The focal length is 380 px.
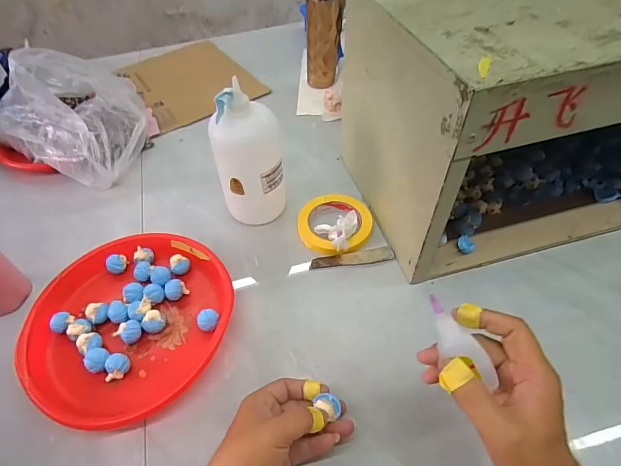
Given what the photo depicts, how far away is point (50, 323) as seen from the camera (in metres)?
0.465

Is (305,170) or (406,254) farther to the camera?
(305,170)

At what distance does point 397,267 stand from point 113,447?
1.312 ft

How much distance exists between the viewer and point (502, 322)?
316 millimetres

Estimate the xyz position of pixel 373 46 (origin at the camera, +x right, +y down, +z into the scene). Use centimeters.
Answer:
(7.4, -22.0, 45.8)

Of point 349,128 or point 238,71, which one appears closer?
point 349,128

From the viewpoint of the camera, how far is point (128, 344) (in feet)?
1.515

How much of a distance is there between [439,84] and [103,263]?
1.574 feet

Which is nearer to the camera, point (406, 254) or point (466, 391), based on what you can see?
point (466, 391)

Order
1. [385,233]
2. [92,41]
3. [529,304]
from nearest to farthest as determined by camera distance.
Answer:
[529,304] < [385,233] < [92,41]

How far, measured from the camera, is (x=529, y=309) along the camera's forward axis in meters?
0.490

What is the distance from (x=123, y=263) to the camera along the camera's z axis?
530 mm

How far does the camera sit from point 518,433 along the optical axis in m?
0.277

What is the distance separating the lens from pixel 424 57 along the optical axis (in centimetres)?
36.2

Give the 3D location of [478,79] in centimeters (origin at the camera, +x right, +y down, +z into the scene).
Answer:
(13.4, -12.3, 31.5)

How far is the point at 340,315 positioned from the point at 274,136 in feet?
0.825

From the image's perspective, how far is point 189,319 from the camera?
490mm

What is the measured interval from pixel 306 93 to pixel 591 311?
62.6 cm

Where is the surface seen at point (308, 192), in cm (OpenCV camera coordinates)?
(-0.4, -6.8, 64.1)

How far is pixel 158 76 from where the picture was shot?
34.59 inches

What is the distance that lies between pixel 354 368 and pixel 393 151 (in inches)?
10.40

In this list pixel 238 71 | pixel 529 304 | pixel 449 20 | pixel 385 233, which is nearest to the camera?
pixel 449 20

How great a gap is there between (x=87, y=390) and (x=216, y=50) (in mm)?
781
